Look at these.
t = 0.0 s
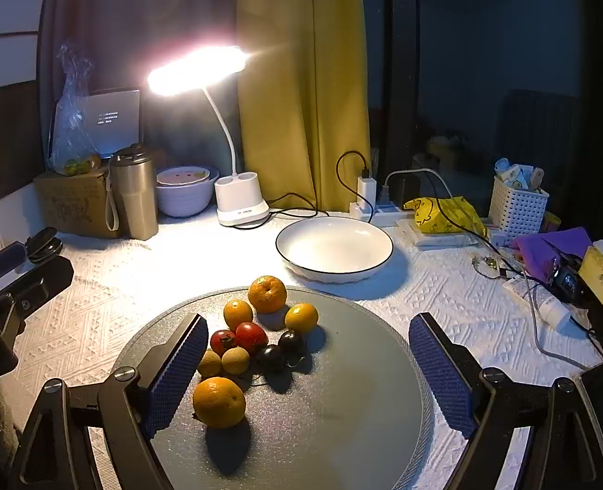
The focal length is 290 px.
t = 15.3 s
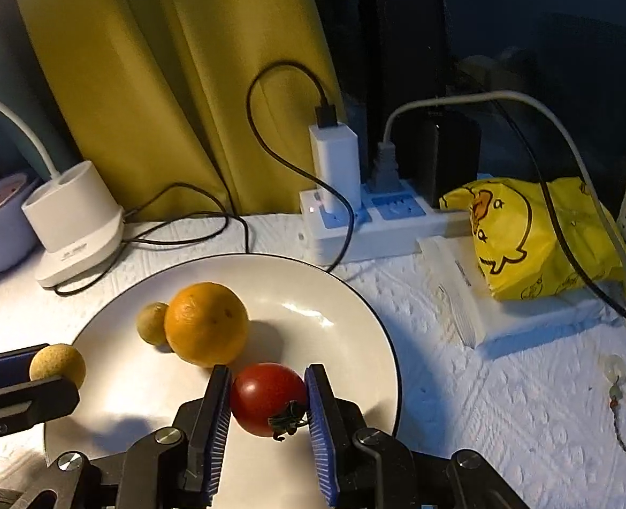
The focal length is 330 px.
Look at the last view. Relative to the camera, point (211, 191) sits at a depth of 30.2 cm.
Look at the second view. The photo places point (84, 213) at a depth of 25.8 cm.
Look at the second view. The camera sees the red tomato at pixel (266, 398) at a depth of 9.9 cm.
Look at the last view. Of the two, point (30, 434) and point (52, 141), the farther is point (52, 141).
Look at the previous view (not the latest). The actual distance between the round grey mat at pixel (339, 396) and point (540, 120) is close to 81.4 cm.
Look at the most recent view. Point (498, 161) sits 35.3 cm from the camera.
